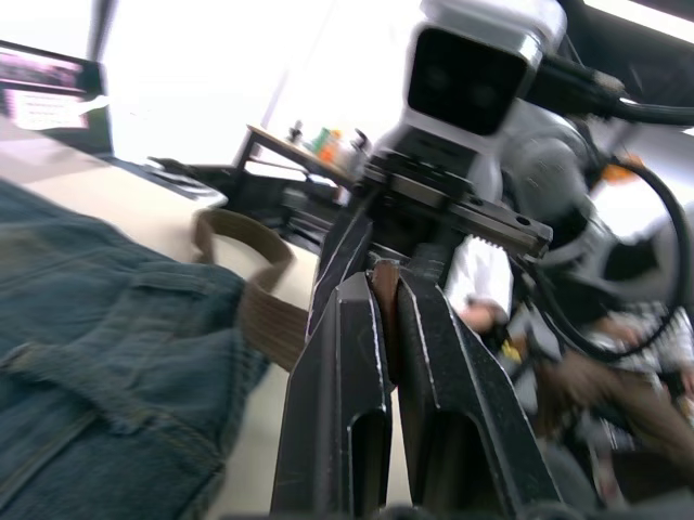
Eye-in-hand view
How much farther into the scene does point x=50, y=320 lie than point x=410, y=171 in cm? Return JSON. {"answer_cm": 8.3}
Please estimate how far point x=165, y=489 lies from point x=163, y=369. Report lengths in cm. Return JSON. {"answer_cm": 6.8}
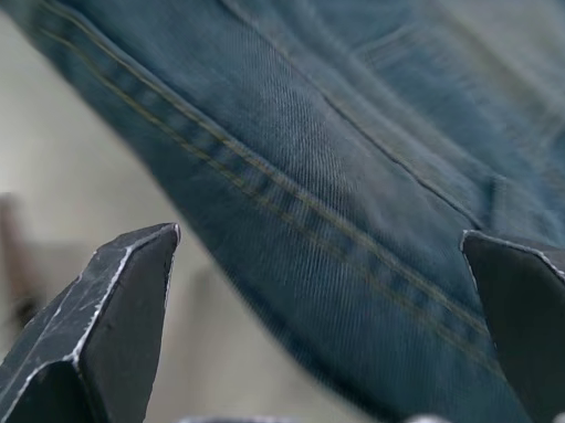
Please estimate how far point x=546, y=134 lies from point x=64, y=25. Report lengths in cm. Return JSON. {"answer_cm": 22.5}
